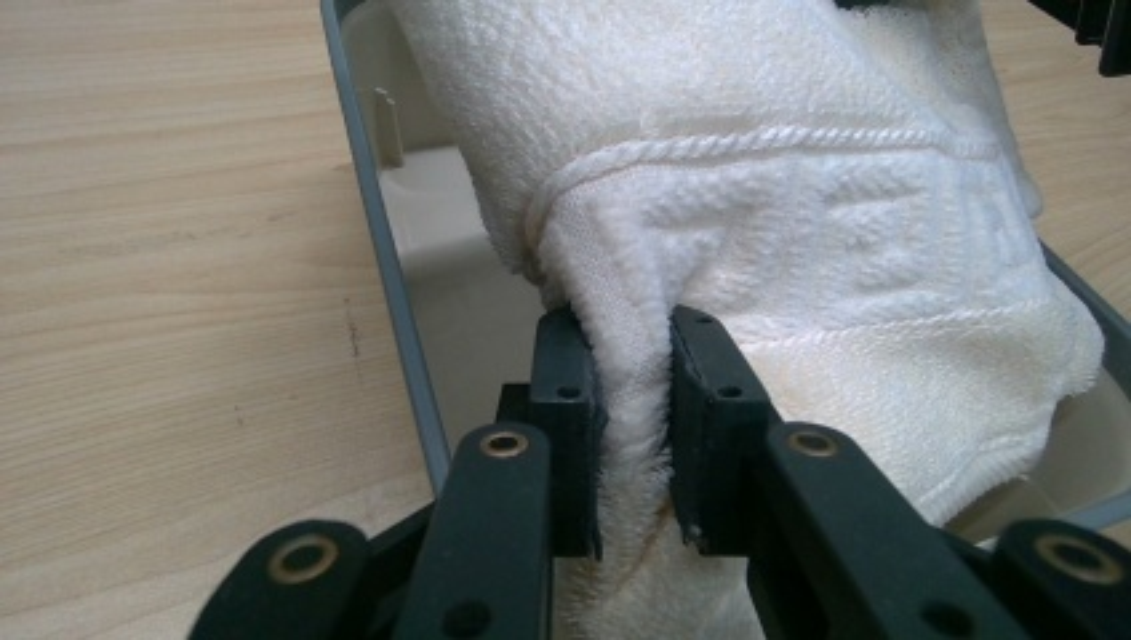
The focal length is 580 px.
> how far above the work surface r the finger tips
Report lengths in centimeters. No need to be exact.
About 11 cm.
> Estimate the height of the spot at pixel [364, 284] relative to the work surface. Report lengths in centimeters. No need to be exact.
About 0 cm.
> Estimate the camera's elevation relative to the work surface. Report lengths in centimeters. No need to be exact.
About 20 cm.
